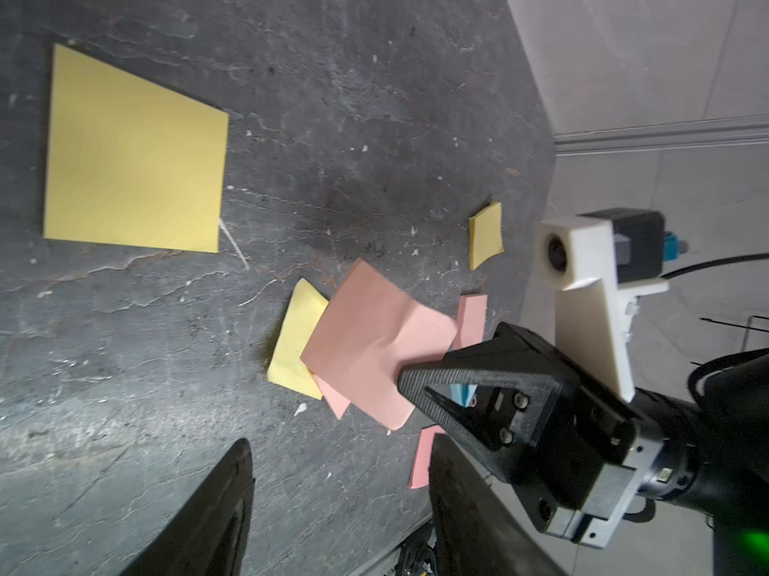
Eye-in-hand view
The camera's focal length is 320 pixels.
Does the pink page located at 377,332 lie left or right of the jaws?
right
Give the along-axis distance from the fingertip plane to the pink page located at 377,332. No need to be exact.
8 centimeters
